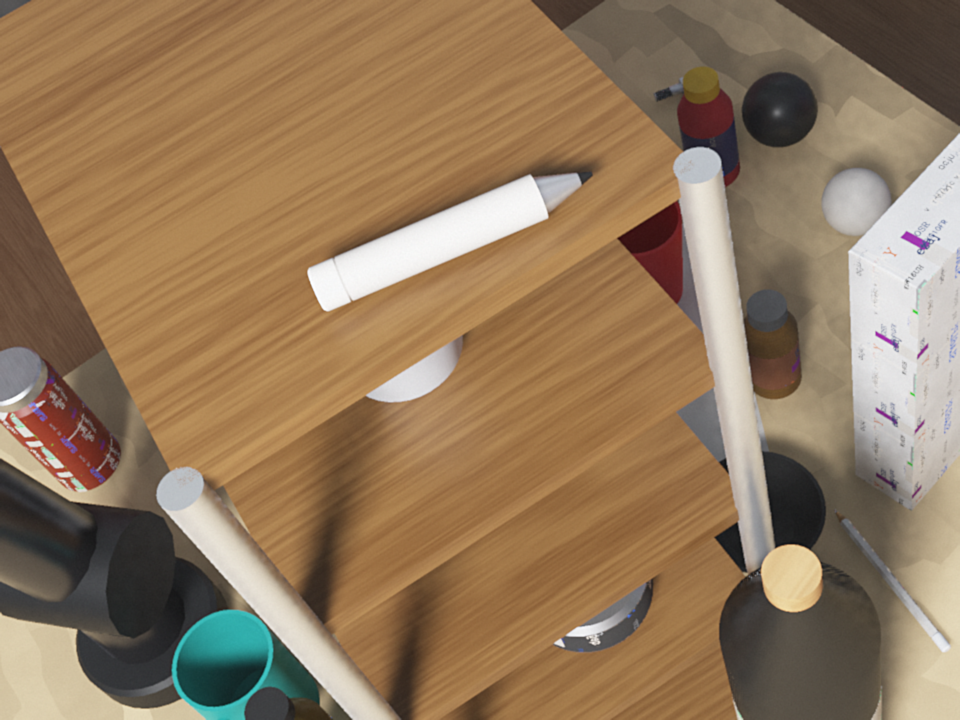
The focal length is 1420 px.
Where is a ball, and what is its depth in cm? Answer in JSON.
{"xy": [779, 109], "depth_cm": 122.4}
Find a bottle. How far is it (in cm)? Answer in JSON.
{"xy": [772, 345], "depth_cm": 107.6}
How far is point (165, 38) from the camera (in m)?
0.659
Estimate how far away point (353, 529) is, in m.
0.655
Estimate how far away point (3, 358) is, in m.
1.149
